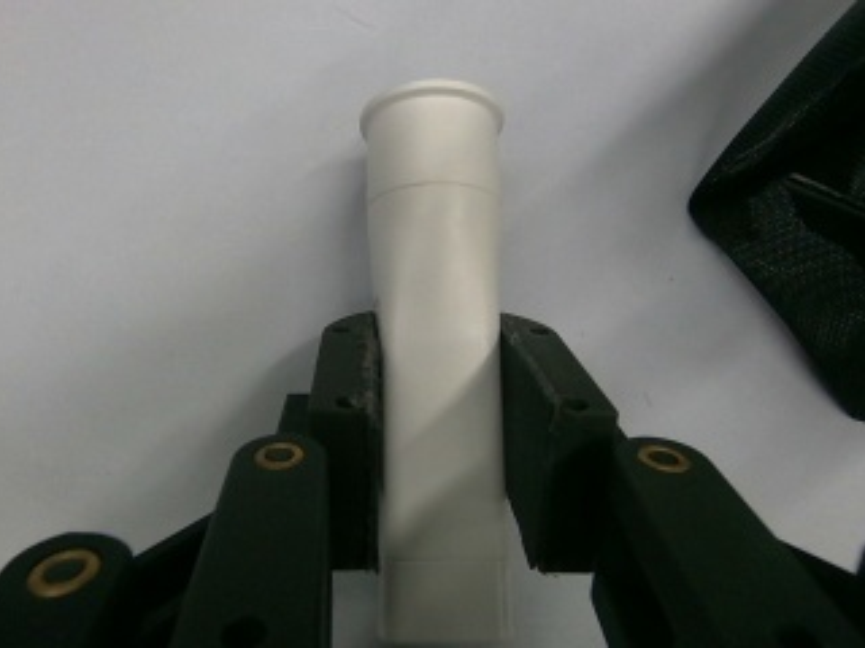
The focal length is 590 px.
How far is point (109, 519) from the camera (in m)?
0.109
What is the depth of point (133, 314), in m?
0.117
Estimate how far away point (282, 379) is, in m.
0.114
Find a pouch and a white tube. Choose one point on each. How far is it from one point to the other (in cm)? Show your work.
Pouch: at (850, 271), depth ≈ 9.3 cm
White tube: at (431, 336), depth ≈ 8.5 cm
Difference across the image ≈ 6.8 cm
Depth difference = 9.3 - 8.5 = 0.8 cm
Distance = √(difference across the image² + depth difference²) = √(6.8² + 0.8²) = 6.8 cm
